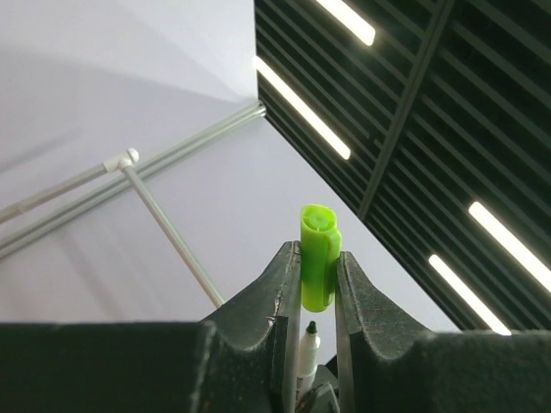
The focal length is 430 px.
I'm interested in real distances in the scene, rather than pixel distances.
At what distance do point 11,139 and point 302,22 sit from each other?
2.659m

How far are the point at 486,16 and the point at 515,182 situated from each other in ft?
2.824

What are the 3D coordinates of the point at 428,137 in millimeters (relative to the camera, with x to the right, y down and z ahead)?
(961, -431, 2569)

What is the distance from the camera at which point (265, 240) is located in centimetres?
98.5

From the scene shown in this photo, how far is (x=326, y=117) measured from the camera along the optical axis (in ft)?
10.953

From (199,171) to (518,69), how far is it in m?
1.581

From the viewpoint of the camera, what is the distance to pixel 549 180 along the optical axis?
194.6 cm

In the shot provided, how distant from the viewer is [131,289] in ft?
3.071

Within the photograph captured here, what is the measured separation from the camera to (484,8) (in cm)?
178.2

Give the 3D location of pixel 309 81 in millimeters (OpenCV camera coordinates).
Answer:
(273, -971, 3287)

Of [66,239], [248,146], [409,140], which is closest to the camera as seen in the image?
[66,239]

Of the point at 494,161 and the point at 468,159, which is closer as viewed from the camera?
the point at 494,161

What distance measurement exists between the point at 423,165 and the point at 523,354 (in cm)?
287.1

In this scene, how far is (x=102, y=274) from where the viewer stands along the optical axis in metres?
0.950

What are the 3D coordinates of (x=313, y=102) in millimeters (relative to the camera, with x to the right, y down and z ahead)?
(315, -841, 3411)

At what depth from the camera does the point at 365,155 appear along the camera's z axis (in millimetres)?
3167

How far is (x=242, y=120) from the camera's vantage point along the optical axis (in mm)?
1128

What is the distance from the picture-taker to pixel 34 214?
96.1 cm

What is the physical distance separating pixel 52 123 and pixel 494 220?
2.342 metres

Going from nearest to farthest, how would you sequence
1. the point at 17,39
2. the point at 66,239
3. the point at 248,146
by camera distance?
the point at 17,39 < the point at 66,239 < the point at 248,146

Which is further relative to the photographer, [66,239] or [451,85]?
[451,85]

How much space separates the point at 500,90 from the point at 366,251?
4.806ft

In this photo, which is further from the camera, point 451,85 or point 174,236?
point 451,85
